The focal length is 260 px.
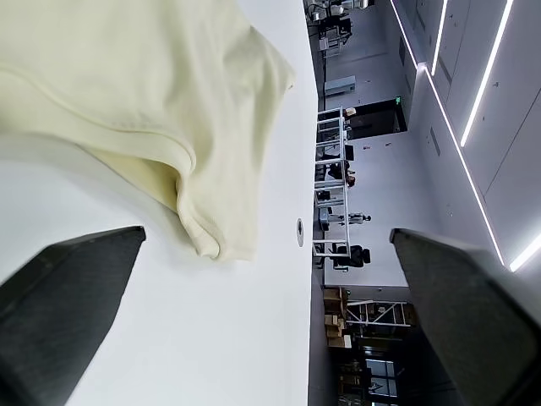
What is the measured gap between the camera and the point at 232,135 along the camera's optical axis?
231mm

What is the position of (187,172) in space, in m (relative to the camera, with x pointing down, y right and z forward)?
(-0.025, -0.047, 0.146)

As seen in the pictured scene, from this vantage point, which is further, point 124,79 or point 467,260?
point 124,79

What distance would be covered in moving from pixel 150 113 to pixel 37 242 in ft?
0.274

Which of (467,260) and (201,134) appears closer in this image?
(467,260)

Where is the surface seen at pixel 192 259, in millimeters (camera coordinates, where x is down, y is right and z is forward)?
(28, -52, 173)

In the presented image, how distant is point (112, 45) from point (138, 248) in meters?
0.096

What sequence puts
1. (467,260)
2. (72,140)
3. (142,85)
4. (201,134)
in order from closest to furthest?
1. (467,260)
2. (72,140)
3. (142,85)
4. (201,134)

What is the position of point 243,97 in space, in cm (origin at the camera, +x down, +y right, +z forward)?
(-12.1, -2.6, 26.1)

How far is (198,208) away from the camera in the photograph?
6.51 inches

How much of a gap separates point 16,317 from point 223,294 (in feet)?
0.565

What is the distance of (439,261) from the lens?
0.229ft

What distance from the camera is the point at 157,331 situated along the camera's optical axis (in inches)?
5.54

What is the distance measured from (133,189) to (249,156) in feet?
0.481

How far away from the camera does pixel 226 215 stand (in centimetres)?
20.0

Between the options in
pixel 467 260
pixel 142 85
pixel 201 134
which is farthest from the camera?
pixel 201 134

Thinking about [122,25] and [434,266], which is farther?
[122,25]

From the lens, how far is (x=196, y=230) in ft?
0.534

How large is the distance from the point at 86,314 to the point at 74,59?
0.097 m

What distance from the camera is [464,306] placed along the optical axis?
0.199 feet

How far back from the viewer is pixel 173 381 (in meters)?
0.152

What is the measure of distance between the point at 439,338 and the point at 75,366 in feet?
0.318

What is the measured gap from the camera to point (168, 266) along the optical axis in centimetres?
15.1
